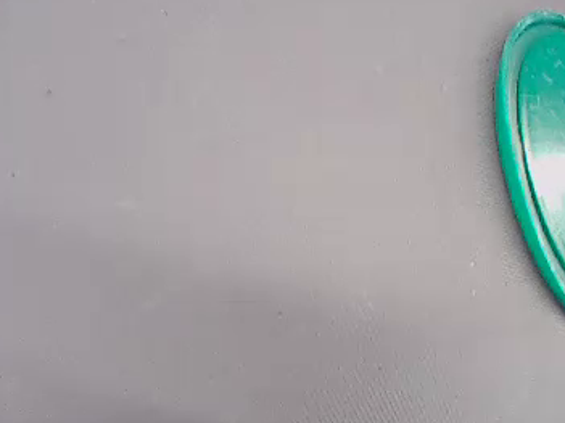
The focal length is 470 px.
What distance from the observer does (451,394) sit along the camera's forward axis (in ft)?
0.260

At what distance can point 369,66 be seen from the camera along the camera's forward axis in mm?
86

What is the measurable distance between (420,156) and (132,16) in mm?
74

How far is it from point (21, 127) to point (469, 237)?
0.346ft

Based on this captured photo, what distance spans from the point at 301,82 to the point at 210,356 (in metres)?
0.056

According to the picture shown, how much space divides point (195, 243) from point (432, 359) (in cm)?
5.1

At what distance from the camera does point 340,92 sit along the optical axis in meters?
0.086

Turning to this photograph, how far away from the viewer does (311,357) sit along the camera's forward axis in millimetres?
82

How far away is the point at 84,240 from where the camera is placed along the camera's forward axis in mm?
88

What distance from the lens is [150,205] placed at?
3.43 inches

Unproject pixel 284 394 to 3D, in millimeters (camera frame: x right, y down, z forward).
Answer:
(0, 35, 82)

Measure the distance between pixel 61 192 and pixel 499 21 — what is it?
4.41 inches

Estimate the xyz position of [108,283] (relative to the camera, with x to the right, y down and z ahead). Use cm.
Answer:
(-3.5, 1.4, 8.7)

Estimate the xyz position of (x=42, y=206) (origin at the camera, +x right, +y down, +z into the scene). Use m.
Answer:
(-0.054, -0.003, 0.089)

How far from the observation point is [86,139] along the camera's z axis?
0.090m

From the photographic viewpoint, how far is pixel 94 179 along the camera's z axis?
89 millimetres

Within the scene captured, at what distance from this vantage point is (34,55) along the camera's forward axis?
3.72 inches
